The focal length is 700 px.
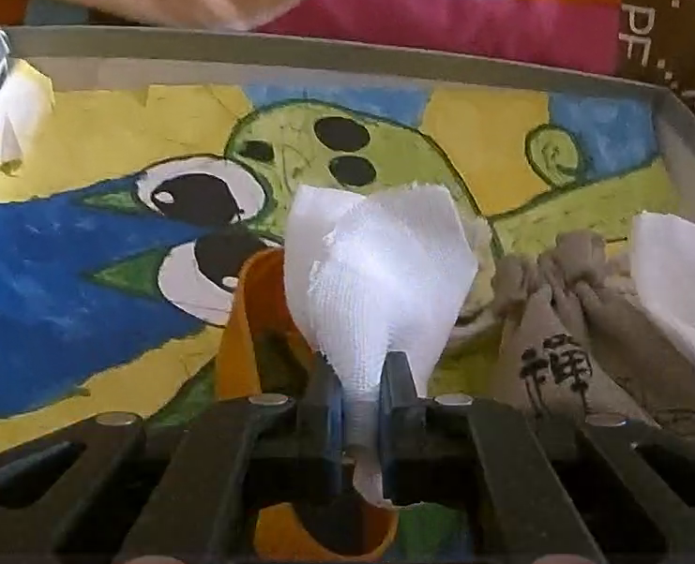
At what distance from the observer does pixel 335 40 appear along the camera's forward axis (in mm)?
315

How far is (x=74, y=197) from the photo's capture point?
0.262 meters

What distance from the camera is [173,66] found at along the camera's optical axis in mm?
305

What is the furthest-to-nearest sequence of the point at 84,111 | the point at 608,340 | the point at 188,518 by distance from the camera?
the point at 84,111, the point at 608,340, the point at 188,518

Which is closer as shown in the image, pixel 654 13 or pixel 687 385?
pixel 687 385

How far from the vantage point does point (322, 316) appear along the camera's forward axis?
5.48 inches

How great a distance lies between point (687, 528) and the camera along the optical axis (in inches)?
2.61

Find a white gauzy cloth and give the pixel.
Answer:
[375, 278]

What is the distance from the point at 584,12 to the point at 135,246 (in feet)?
0.845

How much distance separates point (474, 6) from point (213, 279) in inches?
7.38

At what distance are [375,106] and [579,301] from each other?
15.9 cm

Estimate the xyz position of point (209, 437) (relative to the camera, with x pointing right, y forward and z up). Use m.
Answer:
(-0.019, 0.093, -0.021)

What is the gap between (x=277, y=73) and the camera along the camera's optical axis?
317 millimetres

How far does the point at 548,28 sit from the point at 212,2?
172 millimetres

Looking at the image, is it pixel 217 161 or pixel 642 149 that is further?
pixel 642 149

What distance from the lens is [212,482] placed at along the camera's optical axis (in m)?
0.080

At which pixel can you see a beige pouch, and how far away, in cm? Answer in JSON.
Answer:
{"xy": [551, 354], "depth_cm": 19.4}

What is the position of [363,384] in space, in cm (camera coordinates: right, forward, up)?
(0.3, 12.8, -1.9)

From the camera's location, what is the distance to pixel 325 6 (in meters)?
0.304
